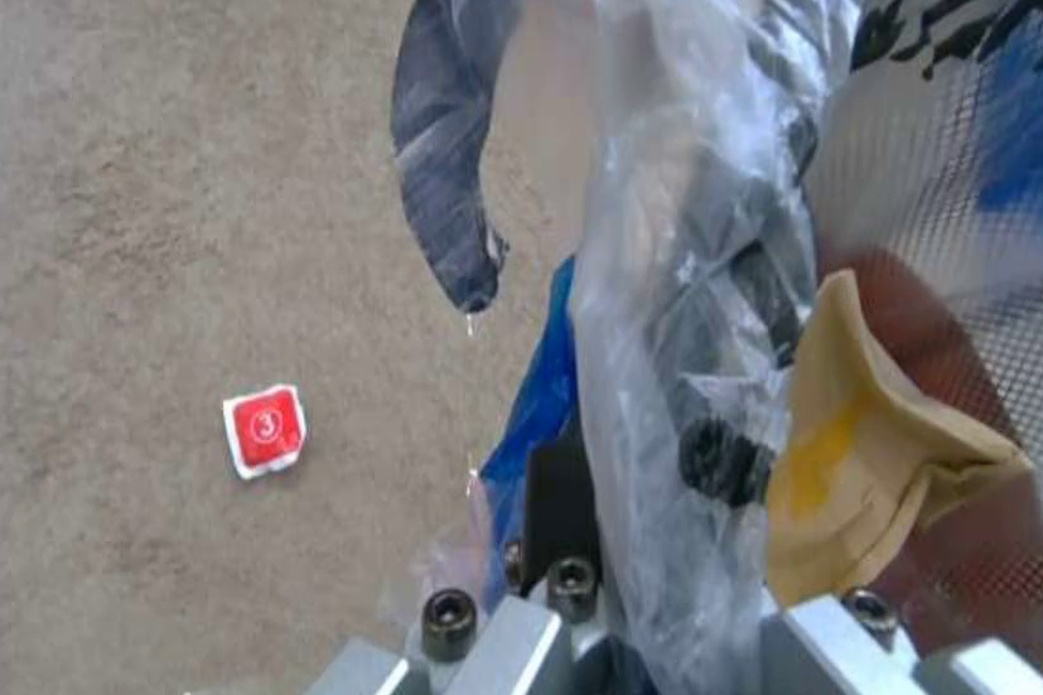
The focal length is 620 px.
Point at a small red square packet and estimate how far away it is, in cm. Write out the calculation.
Position in the image: (265, 430)
Endpoints: (228, 443), (305, 420)
Apparent size = √((305 - 228)² + (443 - 420)²) = 80 px
True size ≈ 5.0 cm
Depth = focal length × true size / apparent size = 620 × 5.0 / 80 = 38.8 cm
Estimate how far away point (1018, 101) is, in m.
0.157
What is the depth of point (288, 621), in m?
0.383
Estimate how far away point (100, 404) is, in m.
0.387
